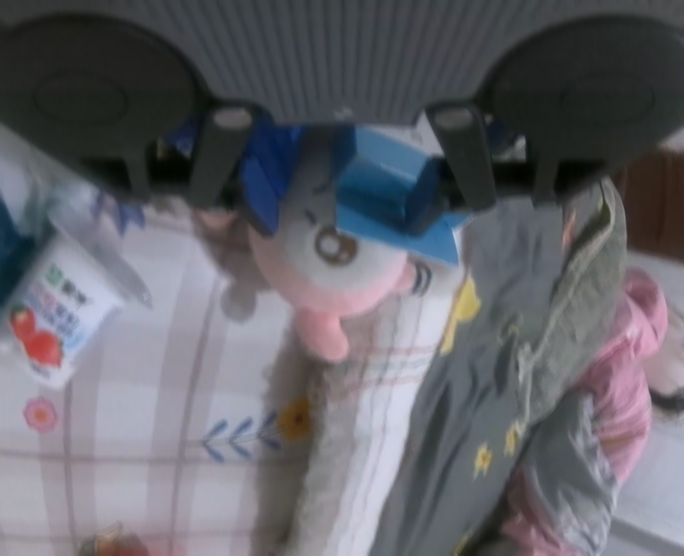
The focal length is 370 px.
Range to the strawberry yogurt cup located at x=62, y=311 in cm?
About 11.7 cm

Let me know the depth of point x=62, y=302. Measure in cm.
About 11.6 cm

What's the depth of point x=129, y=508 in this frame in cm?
About 19.1 cm

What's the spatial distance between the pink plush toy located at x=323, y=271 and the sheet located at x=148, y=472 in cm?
About 17.8 cm

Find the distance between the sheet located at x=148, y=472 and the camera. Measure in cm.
About 20.0 cm

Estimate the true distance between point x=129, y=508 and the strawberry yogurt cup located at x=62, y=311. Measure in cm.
About 16.6 cm

